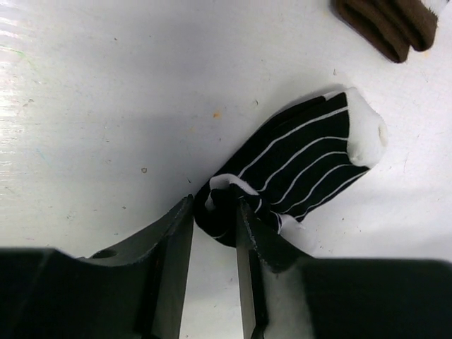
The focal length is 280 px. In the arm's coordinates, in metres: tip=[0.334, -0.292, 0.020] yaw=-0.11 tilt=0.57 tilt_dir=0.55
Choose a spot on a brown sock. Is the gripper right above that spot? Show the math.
Brown sock: at (363, 15)
Spot straight below the gripper: (214, 204)
Offset right in the image ≈ 0.078 m
Offset up in the image ≈ 0.089 m
Image right, in the arm's axes = (cos(yaw), sin(yaw)) = (cos(-0.11), sin(-0.11)) = (0.994, -0.110)
Image up, in the arm's axes = (-sin(yaw), cos(yaw)) = (0.110, 0.994)
Move = offset right * image right + offset up * image up = 0.078 * (0.994, -0.110) + 0.089 * (0.110, 0.994) = (0.087, 0.080) m
Goal = tip + move = (0.334, -0.292) + (0.087, 0.080) = (0.421, -0.212) m
Length of the move = sqrt(0.087^2 + 0.080^2) = 0.118 m
Lined up (within 0.02 m)? 0.118 >= 0.02, so no
